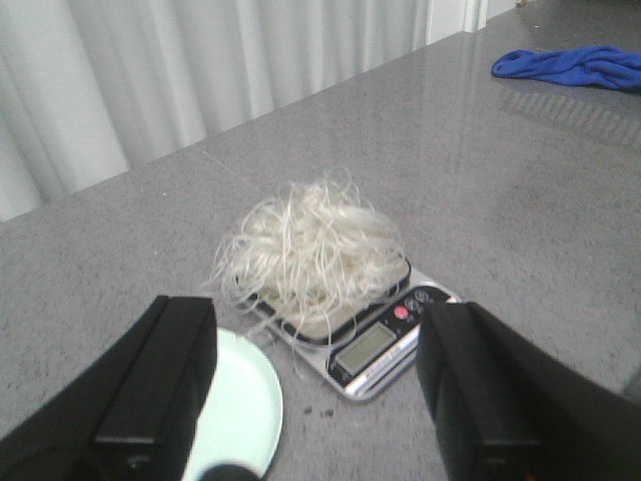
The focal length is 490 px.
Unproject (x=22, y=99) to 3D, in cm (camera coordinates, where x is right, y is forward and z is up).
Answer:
(-37.6, 62.4, 14.9)

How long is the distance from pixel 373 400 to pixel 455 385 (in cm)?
33.6

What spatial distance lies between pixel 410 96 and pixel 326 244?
0.525m

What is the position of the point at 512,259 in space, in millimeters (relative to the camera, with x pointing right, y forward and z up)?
(202, 522, -43)

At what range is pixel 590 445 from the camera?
0.216ft

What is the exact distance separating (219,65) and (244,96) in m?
0.069

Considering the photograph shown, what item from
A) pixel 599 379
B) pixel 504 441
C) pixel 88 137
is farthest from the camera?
pixel 88 137

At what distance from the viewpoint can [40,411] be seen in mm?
75

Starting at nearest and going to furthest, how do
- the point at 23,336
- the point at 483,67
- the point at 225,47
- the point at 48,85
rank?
the point at 23,336 < the point at 48,85 < the point at 225,47 < the point at 483,67

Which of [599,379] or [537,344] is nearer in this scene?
[599,379]

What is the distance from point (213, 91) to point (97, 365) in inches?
29.03

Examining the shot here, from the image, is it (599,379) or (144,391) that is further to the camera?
(599,379)

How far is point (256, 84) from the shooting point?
81.1 cm

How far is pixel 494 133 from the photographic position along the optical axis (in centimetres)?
73.7

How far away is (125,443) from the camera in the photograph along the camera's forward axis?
0.072 meters

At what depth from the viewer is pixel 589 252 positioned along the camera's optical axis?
52.3 centimetres

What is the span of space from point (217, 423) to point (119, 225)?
326 mm

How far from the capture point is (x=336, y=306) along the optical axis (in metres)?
0.438

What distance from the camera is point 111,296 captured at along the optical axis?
20.53 inches

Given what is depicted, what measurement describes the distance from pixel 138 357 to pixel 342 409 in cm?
33.8

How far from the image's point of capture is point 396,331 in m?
0.430

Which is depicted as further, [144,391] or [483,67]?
[483,67]

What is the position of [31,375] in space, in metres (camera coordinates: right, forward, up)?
(-0.262, 0.448, -0.142)
